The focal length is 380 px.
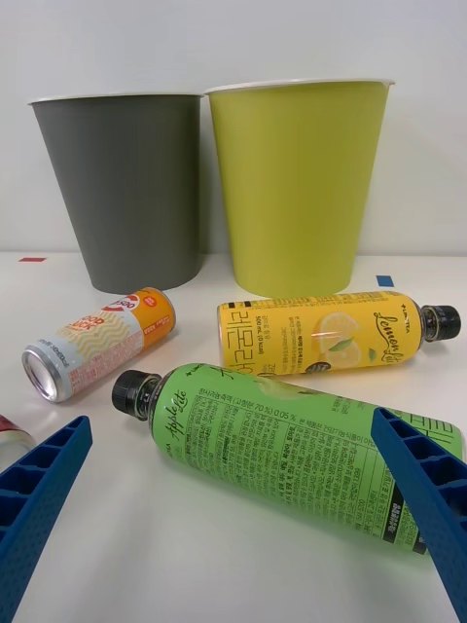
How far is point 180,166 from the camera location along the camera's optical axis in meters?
0.450

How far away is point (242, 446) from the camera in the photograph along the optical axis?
19.9cm

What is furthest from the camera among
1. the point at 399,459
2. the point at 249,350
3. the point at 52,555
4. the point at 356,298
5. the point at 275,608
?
the point at 356,298

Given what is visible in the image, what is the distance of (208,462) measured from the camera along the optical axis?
0.213 meters

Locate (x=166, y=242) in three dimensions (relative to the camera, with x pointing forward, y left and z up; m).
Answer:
(0.483, 0.083, 0.088)

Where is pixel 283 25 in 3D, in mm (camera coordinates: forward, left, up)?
(471, -64, 357)

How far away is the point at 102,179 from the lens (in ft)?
1.388

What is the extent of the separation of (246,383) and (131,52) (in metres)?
0.505

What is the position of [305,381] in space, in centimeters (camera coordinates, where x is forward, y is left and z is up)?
(32.2, -6.2, -5.8)

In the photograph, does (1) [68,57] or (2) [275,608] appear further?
(1) [68,57]

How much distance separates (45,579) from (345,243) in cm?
41.0

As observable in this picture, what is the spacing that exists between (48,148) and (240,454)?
1.356 ft

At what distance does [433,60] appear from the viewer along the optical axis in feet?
1.538

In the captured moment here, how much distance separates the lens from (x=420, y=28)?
0.455 metres

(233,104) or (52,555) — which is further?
(233,104)

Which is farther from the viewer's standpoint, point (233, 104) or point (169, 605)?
point (233, 104)

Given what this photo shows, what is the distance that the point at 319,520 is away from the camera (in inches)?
8.33

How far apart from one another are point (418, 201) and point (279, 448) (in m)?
0.496

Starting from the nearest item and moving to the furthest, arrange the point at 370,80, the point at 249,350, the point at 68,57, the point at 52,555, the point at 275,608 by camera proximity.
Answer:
1. the point at 275,608
2. the point at 52,555
3. the point at 249,350
4. the point at 370,80
5. the point at 68,57

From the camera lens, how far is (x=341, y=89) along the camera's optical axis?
1.133 feet

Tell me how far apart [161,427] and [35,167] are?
56.2 centimetres

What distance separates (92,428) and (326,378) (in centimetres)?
19.1

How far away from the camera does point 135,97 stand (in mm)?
382
